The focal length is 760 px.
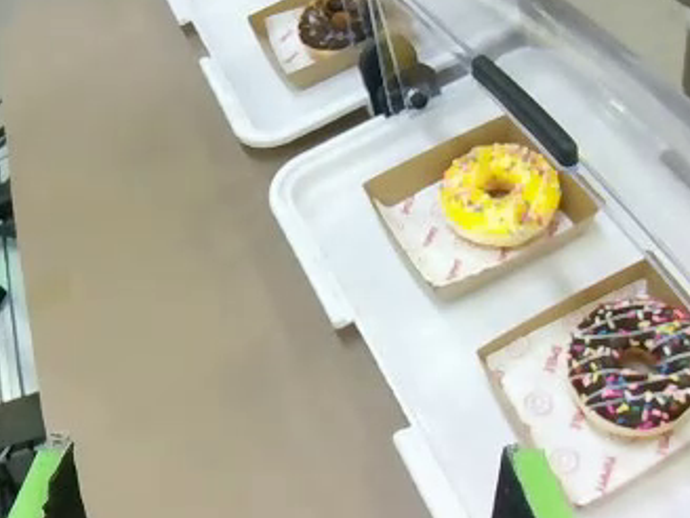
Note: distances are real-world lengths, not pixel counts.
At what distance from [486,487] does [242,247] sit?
0.301 meters

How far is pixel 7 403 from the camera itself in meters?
0.781

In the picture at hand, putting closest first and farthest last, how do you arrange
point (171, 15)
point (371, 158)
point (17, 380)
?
point (371, 158)
point (17, 380)
point (171, 15)

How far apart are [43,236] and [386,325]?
1.256 feet

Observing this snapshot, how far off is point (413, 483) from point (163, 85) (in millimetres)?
546

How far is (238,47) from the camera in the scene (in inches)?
32.45

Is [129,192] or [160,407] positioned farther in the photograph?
[129,192]

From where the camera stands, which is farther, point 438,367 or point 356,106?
point 356,106

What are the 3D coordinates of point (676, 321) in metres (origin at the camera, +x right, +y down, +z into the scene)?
(0.218, 0.040, 0.468)

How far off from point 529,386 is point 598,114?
0.187 metres

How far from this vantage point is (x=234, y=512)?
0.508 metres

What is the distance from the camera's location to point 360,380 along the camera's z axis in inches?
21.66

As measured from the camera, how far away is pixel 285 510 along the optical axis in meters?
0.502

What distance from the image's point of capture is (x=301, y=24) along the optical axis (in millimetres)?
779

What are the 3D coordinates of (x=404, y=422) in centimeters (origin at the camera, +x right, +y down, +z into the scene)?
(4.3, 11.3, 52.3)

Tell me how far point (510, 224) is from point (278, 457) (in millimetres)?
239

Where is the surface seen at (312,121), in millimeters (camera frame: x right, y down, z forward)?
(-29, -126, 688)

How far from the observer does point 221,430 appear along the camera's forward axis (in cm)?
55.1

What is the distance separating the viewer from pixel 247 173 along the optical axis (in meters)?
0.708

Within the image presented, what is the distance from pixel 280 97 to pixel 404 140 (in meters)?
0.162

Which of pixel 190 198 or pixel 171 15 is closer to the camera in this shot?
pixel 190 198

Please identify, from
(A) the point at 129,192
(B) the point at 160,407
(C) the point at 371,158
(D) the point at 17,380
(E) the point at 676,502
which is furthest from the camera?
(D) the point at 17,380

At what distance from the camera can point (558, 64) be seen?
0.457 metres
